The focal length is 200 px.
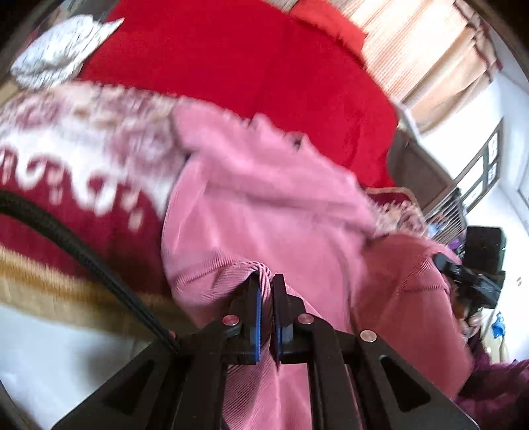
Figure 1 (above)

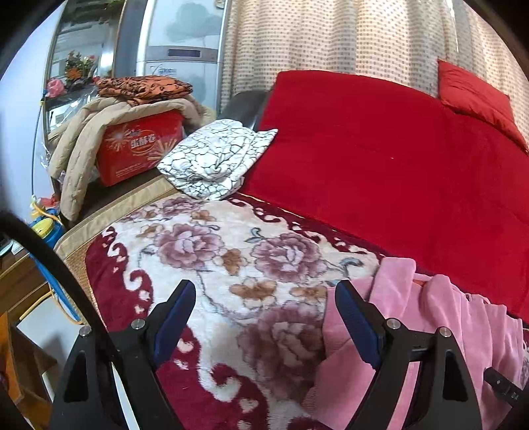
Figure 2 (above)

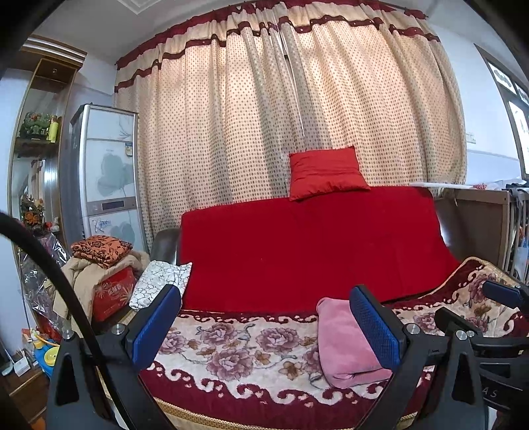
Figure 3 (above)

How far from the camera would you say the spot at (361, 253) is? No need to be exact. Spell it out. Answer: thirty-one inches
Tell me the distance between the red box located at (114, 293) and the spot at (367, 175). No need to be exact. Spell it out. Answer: fifty-nine inches
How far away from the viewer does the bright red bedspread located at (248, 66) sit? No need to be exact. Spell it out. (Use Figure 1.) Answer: nineteen inches
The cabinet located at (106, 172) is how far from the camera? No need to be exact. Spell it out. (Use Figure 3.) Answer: thirty-nine inches
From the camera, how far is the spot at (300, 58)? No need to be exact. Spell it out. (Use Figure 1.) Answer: twenty-one inches
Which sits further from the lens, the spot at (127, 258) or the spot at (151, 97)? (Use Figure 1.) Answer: the spot at (151, 97)
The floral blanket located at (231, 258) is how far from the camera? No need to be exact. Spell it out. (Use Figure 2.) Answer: fourteen inches
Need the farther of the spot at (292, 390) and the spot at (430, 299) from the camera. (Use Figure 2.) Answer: the spot at (430, 299)
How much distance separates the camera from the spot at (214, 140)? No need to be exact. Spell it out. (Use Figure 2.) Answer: twenty-three inches
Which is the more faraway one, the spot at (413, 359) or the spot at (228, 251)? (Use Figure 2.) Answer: the spot at (228, 251)
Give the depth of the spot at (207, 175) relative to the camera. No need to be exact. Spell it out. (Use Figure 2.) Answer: twenty inches
